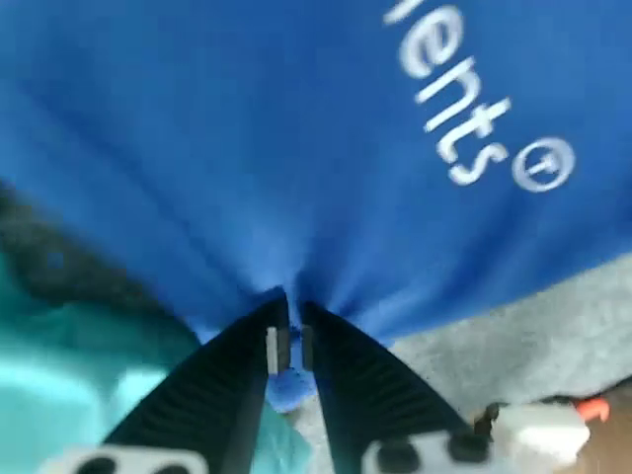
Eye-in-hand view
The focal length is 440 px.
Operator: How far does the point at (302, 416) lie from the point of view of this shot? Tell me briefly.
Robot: It's about 7.4 inches away.
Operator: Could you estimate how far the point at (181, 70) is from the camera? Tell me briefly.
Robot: 3.5 inches from the camera.
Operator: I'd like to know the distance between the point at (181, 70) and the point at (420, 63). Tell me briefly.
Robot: It's about 2.1 inches.
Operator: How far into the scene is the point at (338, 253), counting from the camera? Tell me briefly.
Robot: Somewhere near 5.1 inches.
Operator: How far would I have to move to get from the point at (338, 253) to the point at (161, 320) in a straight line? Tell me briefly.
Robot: Roughly 2.2 inches.
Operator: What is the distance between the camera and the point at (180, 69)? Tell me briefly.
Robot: That's 3.5 inches.
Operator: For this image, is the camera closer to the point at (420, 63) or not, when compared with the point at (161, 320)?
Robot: Yes
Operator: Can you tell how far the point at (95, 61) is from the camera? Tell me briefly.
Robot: It's 3.4 inches away.
